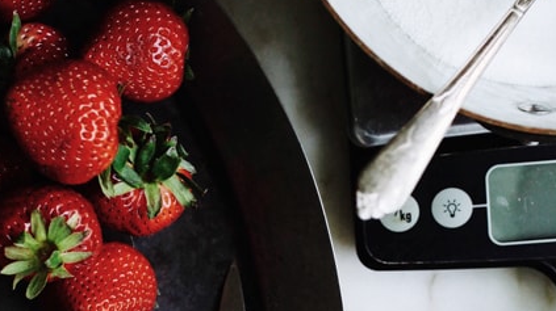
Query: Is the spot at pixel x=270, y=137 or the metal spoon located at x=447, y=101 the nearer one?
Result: the metal spoon located at x=447, y=101
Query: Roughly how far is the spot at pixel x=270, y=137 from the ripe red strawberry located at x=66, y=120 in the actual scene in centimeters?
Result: 8.1 cm
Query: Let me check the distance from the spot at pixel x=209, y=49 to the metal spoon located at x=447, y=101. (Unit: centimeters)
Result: 11.8 cm
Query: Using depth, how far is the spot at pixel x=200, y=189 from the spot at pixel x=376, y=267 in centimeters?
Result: 7.0 cm
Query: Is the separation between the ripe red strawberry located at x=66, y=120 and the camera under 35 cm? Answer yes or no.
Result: no
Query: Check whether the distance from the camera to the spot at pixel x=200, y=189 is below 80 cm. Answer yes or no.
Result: yes
